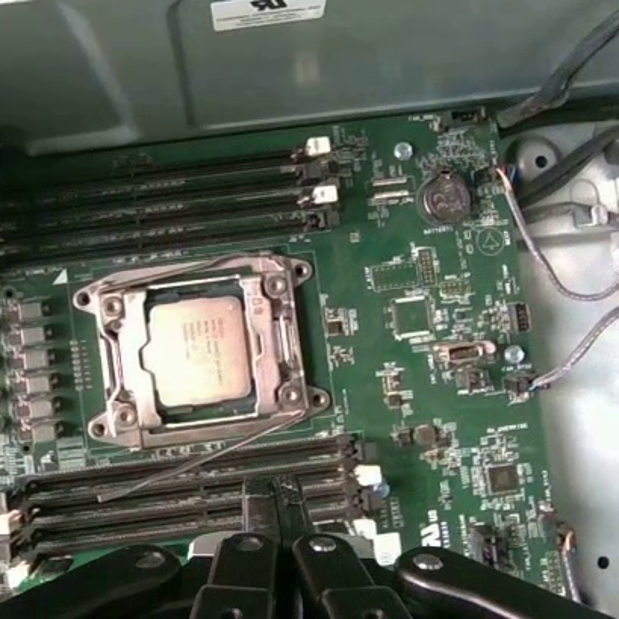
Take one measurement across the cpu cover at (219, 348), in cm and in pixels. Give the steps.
Actual size ~ 8.3 cm
Opposite edges: (101, 363), (298, 339)
Size in the image = sqrt((298 - 101)**2 + (363 - 339)**2) = 198 px
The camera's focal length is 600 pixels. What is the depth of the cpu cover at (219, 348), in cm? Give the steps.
Depth = focal length * actual size / size in the image = 600 * 8.3 / 198 = 25.2 cm
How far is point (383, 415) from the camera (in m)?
0.258
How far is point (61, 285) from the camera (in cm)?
25.9
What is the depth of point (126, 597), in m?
0.092
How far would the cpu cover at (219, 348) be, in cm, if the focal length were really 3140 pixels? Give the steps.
Depth = focal length * actual size / size in the image = 3140 * 8.3 / 198 = 131.6 cm
